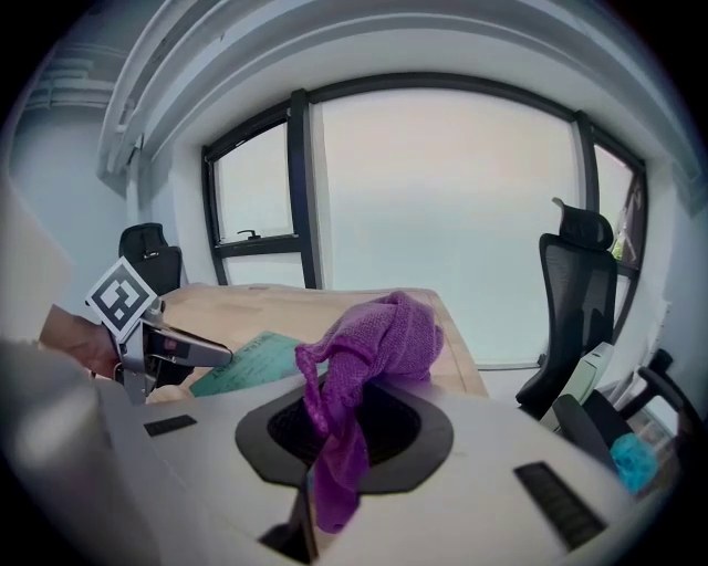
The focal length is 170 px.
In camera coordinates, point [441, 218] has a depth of 73.0 cm.
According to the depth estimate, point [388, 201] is 77.2 cm from the camera.
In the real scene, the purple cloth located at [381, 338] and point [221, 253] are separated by 147.7 cm, point to point.
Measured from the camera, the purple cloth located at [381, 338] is 6.4 cm away.
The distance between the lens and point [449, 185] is 66.1 cm.
